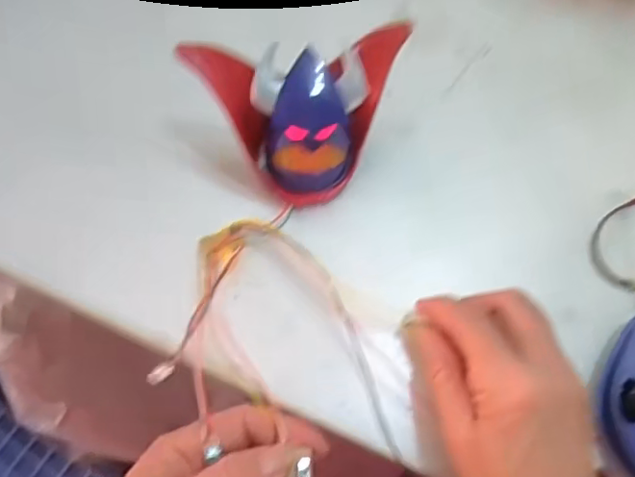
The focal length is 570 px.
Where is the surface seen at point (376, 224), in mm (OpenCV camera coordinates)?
(37, -9, 354)

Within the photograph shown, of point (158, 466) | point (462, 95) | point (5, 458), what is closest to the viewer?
point (158, 466)

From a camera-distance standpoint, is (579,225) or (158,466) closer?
(158,466)

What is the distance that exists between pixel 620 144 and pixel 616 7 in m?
0.122

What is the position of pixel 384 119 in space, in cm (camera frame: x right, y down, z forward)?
(4.5, -8.0, 38.4)

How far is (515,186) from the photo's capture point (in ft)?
1.203

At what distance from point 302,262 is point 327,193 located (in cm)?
5.0

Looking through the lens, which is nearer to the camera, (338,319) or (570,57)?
(338,319)

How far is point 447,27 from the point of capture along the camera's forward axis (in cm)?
41.5

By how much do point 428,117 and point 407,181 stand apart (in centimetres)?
5.2

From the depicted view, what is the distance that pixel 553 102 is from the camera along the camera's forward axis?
39.2cm

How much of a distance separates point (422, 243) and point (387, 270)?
0.029 m

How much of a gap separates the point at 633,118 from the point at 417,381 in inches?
9.28

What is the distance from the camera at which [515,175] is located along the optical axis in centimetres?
36.9

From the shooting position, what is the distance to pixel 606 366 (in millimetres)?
314

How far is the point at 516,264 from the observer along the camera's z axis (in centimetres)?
34.7

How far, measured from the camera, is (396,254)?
34.6cm

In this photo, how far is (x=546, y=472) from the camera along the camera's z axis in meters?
0.242

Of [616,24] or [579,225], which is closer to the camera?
[579,225]

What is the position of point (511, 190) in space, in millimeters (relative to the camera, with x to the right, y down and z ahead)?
(124, -30, 365)

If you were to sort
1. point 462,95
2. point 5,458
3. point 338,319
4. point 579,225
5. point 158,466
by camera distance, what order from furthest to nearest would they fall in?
1. point 5,458
2. point 462,95
3. point 579,225
4. point 338,319
5. point 158,466

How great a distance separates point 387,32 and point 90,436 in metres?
0.474

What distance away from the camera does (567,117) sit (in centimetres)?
38.7
